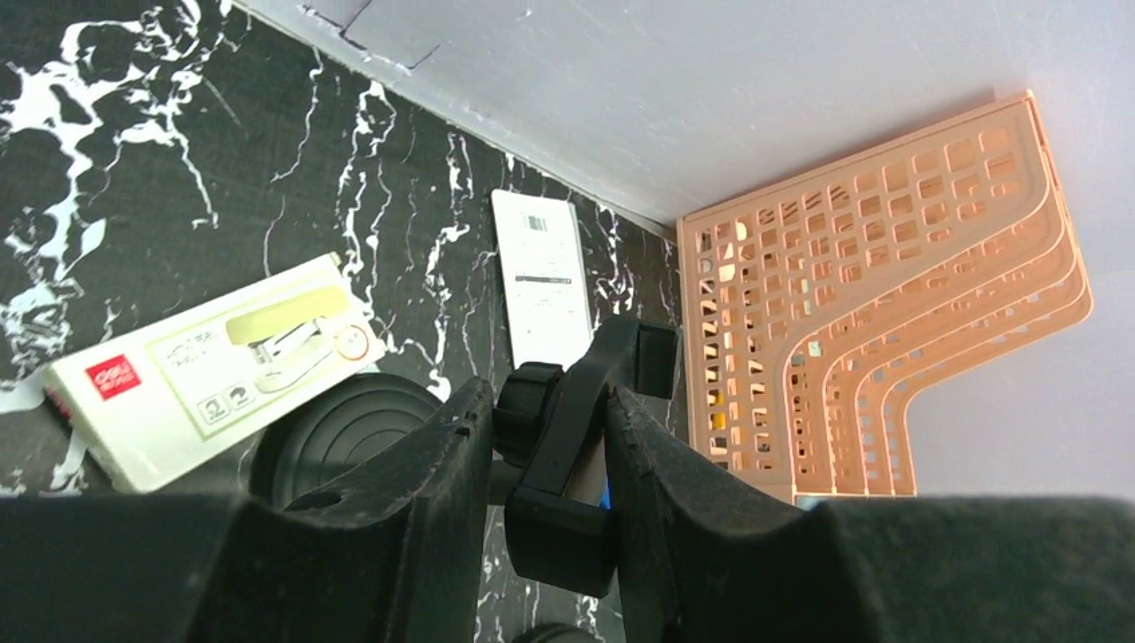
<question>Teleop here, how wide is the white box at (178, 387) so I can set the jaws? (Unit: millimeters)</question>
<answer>around 53 mm</answer>
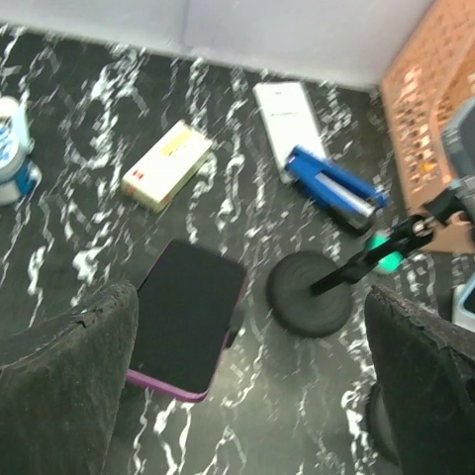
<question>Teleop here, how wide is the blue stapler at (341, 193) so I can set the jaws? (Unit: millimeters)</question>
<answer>around 59 mm</answer>
